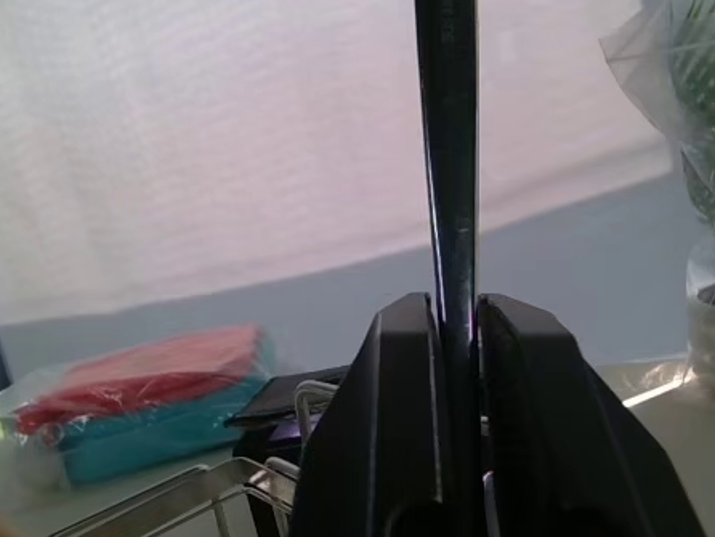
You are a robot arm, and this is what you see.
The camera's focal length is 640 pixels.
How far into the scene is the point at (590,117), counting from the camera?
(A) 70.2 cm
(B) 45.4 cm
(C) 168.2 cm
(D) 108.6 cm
(A)
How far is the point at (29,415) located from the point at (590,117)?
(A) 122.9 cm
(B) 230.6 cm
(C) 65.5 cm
(C)
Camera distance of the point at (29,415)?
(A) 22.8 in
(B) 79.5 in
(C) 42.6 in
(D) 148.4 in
(A)
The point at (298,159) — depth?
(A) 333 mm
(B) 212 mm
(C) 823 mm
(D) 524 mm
(C)
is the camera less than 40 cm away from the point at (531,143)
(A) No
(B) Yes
(A)
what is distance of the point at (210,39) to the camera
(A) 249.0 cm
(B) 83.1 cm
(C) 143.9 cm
(B)
